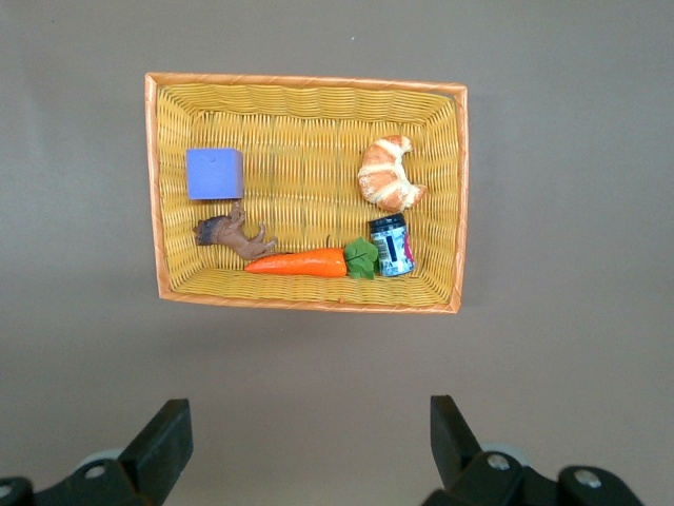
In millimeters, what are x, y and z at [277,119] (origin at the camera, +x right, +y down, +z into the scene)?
(-84, -183, 552)

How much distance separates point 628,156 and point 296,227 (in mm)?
470

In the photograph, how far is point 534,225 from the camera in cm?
57.1

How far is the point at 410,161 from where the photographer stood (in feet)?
1.82

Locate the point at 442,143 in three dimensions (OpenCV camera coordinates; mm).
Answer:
(134, -143, 527)

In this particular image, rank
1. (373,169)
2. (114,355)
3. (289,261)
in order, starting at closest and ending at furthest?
(373,169) → (289,261) → (114,355)

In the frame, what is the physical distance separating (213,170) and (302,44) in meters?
0.21

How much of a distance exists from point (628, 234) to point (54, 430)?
891 millimetres

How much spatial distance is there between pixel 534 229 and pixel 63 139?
2.206 ft

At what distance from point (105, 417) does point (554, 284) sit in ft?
2.27

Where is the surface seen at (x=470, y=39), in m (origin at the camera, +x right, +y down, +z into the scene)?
(0.176, -0.289, 0.543)

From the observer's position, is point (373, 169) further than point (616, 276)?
No

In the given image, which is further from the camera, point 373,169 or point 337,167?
point 337,167

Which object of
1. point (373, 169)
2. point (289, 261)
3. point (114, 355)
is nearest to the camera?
point (373, 169)

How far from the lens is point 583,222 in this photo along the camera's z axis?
56.9 centimetres

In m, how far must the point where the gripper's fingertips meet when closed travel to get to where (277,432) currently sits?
0.50

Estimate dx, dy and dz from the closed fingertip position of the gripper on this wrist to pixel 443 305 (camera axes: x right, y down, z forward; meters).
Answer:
(0.147, 0.006, 0.368)

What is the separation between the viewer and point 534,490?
9.9 cm

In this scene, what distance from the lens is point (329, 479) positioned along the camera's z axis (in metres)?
0.62

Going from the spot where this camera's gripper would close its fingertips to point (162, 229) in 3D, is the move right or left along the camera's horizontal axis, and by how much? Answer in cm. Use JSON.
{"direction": "left", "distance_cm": 21.4}

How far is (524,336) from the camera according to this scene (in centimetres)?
59.0

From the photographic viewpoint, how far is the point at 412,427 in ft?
1.99

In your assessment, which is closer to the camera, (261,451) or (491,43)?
(491,43)

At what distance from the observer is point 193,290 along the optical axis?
1.745ft

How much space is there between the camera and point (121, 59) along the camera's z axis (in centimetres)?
55.2

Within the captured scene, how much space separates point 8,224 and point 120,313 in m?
0.20

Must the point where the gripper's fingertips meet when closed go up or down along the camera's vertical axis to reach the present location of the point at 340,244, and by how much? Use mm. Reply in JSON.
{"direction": "up", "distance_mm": 75}
